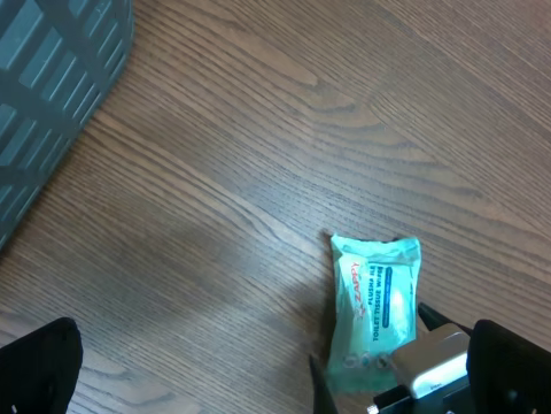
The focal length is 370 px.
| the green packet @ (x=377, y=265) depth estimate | 12 in |
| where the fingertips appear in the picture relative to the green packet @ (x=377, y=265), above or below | Below |
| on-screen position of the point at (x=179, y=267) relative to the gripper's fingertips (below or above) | Above |
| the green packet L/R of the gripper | Right |
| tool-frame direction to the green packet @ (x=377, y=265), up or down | Down |
